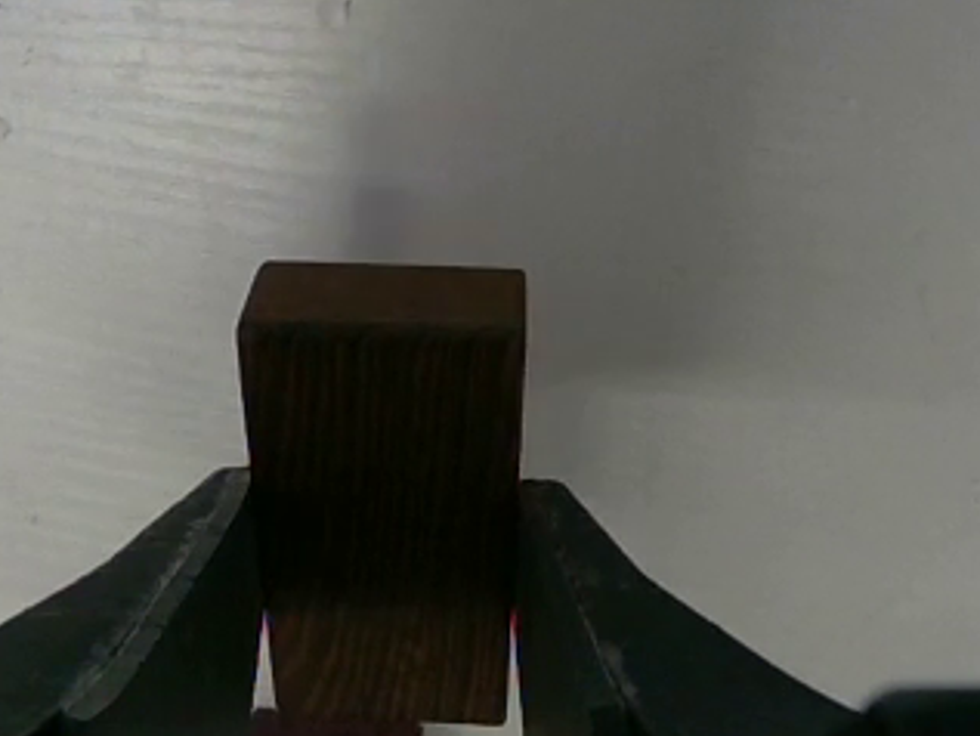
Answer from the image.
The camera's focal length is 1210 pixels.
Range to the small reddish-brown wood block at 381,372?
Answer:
12.6 cm or so.
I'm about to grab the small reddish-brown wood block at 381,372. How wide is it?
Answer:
Just about 2.9 cm.
